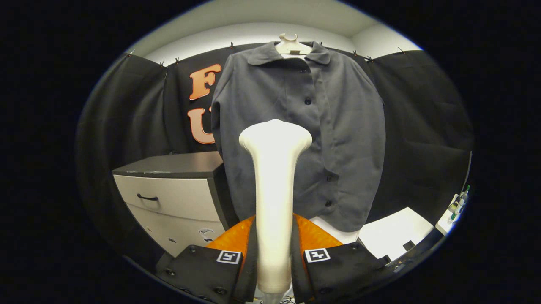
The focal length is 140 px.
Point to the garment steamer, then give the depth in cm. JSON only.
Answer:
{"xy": [274, 190], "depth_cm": 12.1}

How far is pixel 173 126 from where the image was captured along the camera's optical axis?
0.90 metres

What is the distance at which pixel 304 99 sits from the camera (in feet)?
0.94

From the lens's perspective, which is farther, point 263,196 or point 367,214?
point 367,214

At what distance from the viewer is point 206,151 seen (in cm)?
99.5

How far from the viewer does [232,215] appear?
1.237 feet

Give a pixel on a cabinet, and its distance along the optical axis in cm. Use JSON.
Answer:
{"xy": [177, 198], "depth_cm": 30.2}

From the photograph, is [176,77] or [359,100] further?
[176,77]

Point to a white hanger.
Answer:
(291, 44)

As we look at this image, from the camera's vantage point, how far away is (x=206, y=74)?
833mm

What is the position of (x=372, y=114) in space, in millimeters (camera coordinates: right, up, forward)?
(263, 130, 278)

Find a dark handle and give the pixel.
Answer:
[147, 197]

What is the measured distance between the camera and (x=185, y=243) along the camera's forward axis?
39.1cm

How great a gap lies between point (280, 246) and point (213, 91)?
1.12 m

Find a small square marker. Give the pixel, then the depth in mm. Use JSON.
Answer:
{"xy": [228, 256], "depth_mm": 57}

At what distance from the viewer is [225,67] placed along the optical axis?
0.29 m

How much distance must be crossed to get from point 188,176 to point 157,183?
0.433 feet

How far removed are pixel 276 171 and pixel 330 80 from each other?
0.33 meters

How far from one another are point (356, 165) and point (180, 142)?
1198 mm

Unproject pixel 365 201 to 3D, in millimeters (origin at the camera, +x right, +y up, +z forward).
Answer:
(260, -142, 307)

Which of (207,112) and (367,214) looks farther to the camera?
(207,112)

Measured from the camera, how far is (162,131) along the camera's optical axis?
0.86m

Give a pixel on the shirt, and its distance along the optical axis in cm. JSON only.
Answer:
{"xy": [334, 126], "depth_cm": 30.1}
